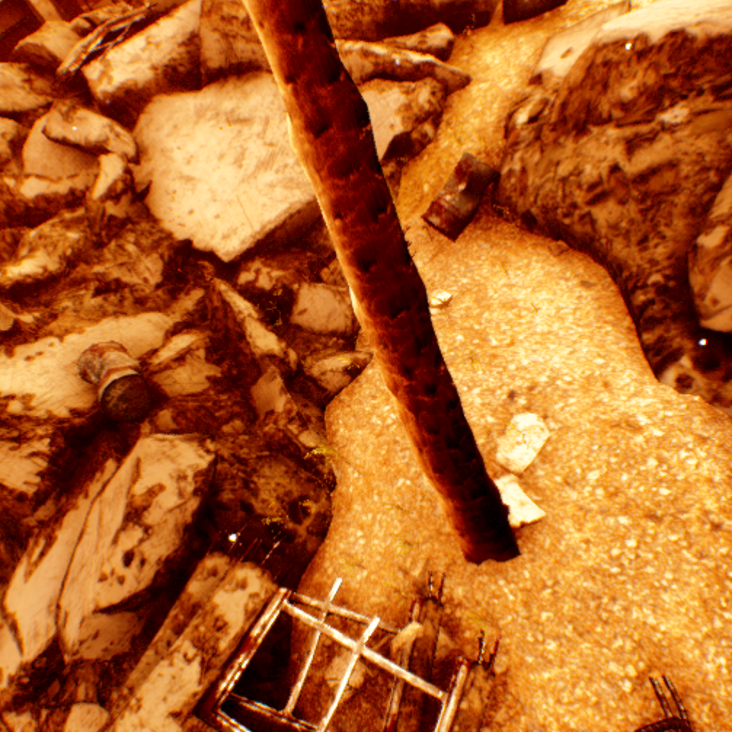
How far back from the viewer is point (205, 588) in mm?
3380

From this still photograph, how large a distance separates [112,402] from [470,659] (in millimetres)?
3899

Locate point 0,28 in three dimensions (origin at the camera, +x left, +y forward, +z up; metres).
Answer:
(7.54, 9.60, 6.93)

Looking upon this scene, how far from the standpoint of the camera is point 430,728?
2.95m

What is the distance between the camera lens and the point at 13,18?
9727 mm

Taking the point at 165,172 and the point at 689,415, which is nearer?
the point at 689,415

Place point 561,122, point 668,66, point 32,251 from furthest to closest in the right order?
point 32,251, point 561,122, point 668,66

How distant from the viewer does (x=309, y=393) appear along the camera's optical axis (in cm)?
536

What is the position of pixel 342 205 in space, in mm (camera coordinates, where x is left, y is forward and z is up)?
(101, 1967, 663)

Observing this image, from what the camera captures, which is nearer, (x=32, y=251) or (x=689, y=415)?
(x=689, y=415)

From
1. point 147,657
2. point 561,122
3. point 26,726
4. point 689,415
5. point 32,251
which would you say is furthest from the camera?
point 32,251

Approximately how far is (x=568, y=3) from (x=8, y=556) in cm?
1031

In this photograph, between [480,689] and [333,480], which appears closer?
[480,689]

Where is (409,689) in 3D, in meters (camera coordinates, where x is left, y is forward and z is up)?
(-0.27, 2.86, -2.03)

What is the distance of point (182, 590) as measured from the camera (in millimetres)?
3718

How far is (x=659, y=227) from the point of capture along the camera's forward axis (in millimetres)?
4258

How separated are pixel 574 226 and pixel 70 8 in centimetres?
2028

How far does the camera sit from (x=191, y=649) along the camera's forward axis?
9.39 ft

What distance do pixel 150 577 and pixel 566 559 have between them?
308 cm

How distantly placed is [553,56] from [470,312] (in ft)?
12.5

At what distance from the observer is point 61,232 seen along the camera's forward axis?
21.4ft

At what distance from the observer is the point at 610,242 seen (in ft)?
15.2

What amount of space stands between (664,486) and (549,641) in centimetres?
129
